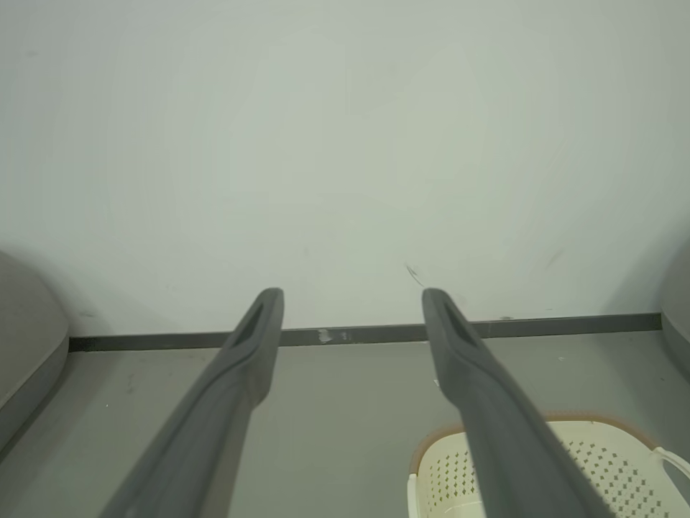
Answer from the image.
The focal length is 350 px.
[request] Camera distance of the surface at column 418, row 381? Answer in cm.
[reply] Around 67.0cm.
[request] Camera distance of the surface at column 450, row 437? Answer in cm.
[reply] Around 42.8cm.
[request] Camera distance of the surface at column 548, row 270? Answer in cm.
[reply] Around 63.8cm.
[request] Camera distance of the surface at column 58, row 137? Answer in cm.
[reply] Around 59.2cm.
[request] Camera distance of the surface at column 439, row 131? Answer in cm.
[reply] Around 51.9cm.
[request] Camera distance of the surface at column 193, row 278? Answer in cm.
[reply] Around 74.4cm.
